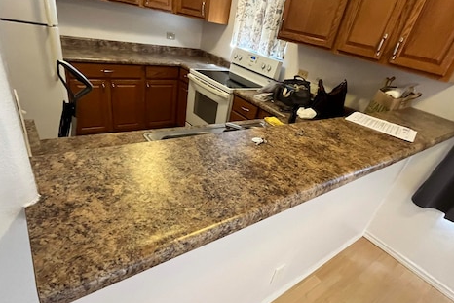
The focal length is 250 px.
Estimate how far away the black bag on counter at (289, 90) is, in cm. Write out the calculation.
Edge pixels: (272, 94), (312, 94)
Real span ≈ 31.2 cm
Span in pixels = 312 - 272 = 40 px
Distance from the camera = focal length * real span / span in pixels = 250 * 31.2 / 40 = 195.0 cm
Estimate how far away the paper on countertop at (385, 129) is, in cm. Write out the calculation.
Edge pixels: (349, 115), (416, 137)
Real span ≈ 35.8 cm
Span in pixels = sqrt((416 - 349)^2 + (137 - 115)^2) = 71 px
Distance from the camera = focal length * real span / span in pixels = 250 * 35.8 / 71 = 126.1 cm
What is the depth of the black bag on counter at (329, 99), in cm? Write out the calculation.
Edge pixels: (321, 79), (321, 119)
Real span ≈ 28.8 cm
Span in pixels = 119 - 79 = 40 px
Distance from the camera = focal length * real span / span in pixels = 250 * 28.8 / 40 = 180.0 cm
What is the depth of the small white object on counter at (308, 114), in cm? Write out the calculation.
Edge pixels: (296, 113), (317, 114)
Real span ≈ 13.6 cm
Span in pixels = sqrt((317 - 296)^2 + (114 - 113)^2) = 21 px
Distance from the camera = focal length * real span / span in pixels = 250 * 13.6 / 21 = 161.9 cm
